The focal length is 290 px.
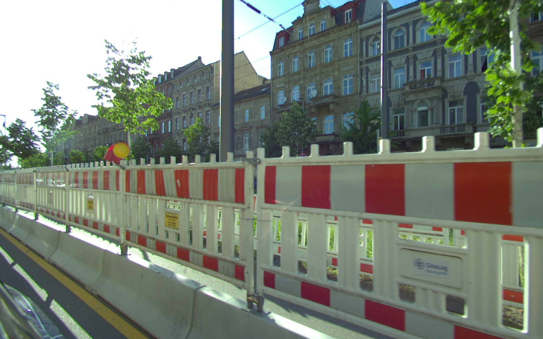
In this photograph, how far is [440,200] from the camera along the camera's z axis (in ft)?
36.9

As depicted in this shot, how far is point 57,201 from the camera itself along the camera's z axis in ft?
17.0

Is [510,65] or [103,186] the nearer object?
[510,65]

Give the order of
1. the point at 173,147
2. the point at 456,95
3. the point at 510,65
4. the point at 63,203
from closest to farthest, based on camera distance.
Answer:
the point at 510,65, the point at 63,203, the point at 456,95, the point at 173,147

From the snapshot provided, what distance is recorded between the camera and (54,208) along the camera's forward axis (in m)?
5.24

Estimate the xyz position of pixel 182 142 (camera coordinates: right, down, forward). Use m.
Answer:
(-15.89, -4.63, 51.26)

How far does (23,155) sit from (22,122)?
8.84 feet

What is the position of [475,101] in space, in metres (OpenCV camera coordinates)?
(16.36, -5.33, 23.79)

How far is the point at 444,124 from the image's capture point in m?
25.2

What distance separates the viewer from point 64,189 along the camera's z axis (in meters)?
4.88

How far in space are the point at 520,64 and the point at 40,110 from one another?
20649 millimetres

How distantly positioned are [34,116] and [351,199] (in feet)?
68.9

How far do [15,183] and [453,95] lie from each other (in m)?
28.7

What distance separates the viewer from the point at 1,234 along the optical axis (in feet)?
24.0

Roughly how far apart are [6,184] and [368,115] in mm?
22766

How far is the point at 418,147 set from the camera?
26300mm

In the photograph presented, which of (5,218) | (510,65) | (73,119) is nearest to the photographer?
(510,65)

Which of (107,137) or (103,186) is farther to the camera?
(107,137)

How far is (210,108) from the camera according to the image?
46.0 m

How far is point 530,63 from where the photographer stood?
149 inches

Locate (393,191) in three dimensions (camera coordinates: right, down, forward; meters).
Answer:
(5.46, 0.96, 13.19)

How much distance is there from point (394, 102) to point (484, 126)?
291 inches

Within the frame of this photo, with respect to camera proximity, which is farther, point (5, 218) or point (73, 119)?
point (73, 119)
